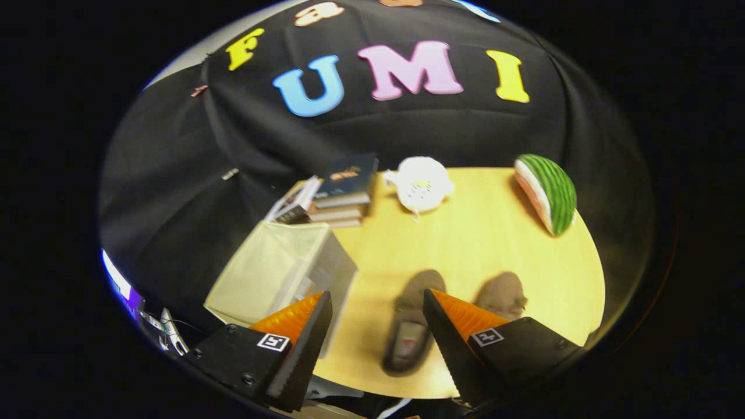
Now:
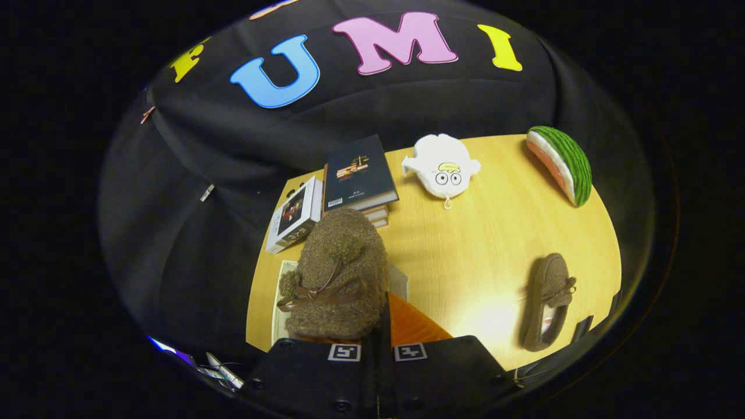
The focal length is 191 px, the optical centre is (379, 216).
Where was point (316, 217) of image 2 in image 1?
[305, 206]
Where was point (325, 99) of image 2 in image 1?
[343, 116]
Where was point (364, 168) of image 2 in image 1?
[353, 176]
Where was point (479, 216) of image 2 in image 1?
[443, 231]
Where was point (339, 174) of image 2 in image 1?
[333, 177]
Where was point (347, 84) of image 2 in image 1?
[362, 106]
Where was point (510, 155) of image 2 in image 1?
[496, 183]
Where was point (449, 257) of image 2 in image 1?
[400, 260]
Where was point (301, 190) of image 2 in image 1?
[302, 186]
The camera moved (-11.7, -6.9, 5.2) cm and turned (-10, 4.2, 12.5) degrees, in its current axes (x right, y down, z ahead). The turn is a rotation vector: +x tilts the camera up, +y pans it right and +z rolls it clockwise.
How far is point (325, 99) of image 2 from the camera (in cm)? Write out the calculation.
In image 1: (343, 116)
Lens distortion: too large to triangulate
Depth by eye: about 51.7 cm
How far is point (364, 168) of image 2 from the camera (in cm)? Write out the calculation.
In image 1: (353, 176)
Lens distortion: too large to triangulate
Depth by eye: about 45.5 cm
